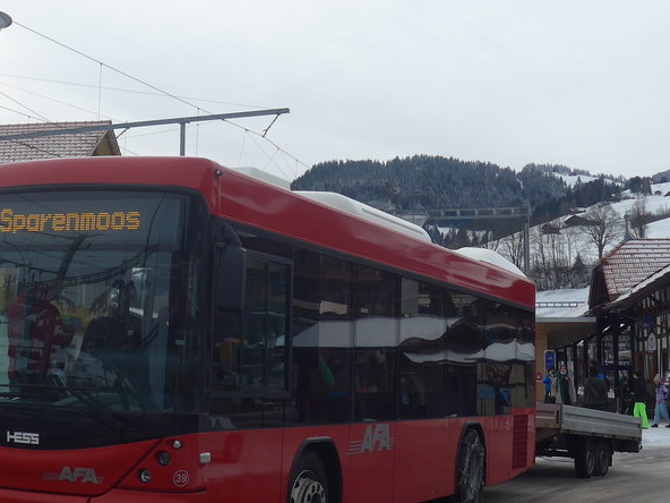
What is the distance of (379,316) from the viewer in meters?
9.84

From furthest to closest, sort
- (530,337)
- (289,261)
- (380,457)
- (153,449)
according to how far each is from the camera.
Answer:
1. (530,337)
2. (380,457)
3. (289,261)
4. (153,449)

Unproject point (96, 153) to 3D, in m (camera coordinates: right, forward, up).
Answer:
(-7.27, 32.91, 2.98)

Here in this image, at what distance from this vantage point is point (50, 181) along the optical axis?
747 centimetres

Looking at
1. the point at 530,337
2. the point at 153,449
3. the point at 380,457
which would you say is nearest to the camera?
the point at 153,449

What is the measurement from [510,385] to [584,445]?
14.5ft

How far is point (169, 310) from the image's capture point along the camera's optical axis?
699cm

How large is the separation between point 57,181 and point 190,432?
1.99 metres

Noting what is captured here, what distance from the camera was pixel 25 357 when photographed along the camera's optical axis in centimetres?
724

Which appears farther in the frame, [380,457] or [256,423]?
[380,457]

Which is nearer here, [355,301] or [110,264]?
[110,264]

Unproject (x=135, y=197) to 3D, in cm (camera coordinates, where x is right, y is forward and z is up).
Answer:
(-134, 727, 36)

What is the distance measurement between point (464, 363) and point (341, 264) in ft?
11.5

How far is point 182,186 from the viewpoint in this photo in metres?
7.23

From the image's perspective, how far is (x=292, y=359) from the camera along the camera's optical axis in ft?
26.9

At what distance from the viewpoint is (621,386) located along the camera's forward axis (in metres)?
42.4

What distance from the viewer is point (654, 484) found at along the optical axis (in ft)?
55.9

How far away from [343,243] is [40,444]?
10.5ft

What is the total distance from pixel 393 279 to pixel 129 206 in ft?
11.6

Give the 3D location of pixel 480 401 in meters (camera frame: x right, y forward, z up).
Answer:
(1.68, 12.76, -1.74)

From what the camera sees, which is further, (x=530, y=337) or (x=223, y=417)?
(x=530, y=337)

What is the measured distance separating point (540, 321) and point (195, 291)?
23.0m

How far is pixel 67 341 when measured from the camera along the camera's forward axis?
716 cm
